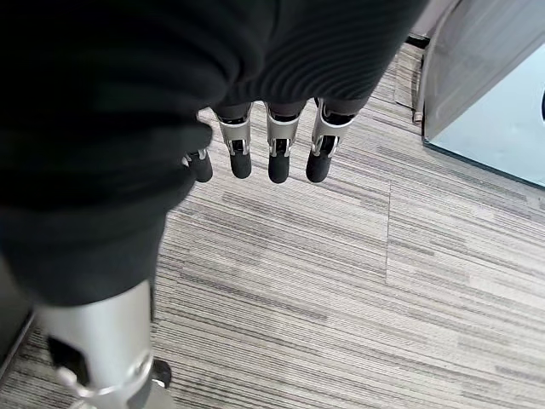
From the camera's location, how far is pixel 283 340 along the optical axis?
0.534m

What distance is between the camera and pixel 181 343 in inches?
19.90

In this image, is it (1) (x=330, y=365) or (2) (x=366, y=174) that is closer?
(1) (x=330, y=365)

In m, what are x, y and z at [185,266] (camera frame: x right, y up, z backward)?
(-0.157, -0.103, -0.564)

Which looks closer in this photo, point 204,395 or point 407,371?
point 204,395

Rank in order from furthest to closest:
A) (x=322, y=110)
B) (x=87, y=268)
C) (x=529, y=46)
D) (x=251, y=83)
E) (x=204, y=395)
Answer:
(x=529, y=46)
(x=204, y=395)
(x=322, y=110)
(x=251, y=83)
(x=87, y=268)

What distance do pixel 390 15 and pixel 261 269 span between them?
54.7cm

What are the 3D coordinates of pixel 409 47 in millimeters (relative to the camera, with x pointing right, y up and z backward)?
(570, 649, -1020)

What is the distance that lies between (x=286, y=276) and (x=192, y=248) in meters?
0.214

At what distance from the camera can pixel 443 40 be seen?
0.853 metres

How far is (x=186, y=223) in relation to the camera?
0.601m

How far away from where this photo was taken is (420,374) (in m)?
0.549

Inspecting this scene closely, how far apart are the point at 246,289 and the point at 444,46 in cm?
95.9

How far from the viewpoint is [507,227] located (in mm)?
747

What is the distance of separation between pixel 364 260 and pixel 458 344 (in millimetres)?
265

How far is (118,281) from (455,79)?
0.974 meters

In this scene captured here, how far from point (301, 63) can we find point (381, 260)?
0.646m

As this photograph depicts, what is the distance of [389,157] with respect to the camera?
0.777 metres

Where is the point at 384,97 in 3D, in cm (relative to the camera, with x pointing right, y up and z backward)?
(40.8, 39.2, -87.8)

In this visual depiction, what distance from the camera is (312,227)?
0.645 metres

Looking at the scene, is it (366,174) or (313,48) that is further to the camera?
(366,174)

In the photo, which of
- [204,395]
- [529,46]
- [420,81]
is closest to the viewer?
[204,395]

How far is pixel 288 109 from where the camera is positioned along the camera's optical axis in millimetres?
124
